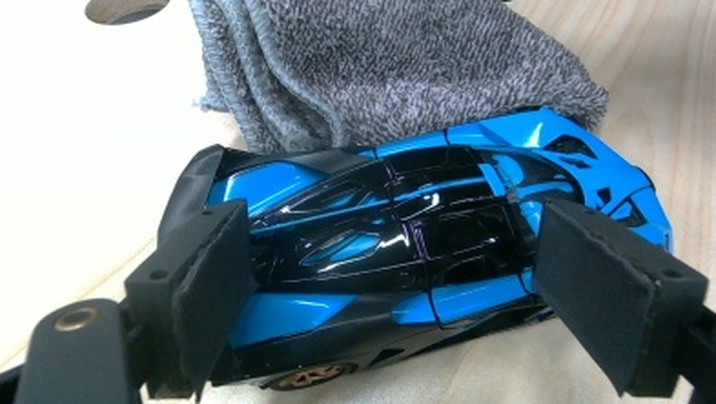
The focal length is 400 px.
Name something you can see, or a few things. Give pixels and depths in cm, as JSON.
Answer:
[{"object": "folded grey cloth", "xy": [379, 62], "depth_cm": 14.5}]

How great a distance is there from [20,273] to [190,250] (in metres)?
0.108

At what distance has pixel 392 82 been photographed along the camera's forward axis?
14.7 centimetres

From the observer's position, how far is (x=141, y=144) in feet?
0.547

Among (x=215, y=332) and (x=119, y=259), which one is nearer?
(x=215, y=332)

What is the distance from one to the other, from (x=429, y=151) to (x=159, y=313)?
0.294 feet

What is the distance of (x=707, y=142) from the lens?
6.43 inches

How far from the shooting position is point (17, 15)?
0.228 meters

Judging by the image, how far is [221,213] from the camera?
8.3 centimetres

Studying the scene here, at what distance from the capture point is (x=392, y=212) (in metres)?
0.111

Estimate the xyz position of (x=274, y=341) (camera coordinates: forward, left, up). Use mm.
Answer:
(91, 19, -32)

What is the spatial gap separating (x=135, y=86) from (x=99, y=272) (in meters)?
0.100

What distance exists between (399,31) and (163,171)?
0.352 ft

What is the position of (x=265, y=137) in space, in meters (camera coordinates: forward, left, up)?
(0.145, 0.034, 0.024)

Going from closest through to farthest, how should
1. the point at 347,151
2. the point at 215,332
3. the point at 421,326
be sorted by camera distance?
1. the point at 215,332
2. the point at 421,326
3. the point at 347,151

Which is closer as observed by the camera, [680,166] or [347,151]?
[347,151]

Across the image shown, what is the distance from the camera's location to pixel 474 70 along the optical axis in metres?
0.151

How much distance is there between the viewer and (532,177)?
0.382ft
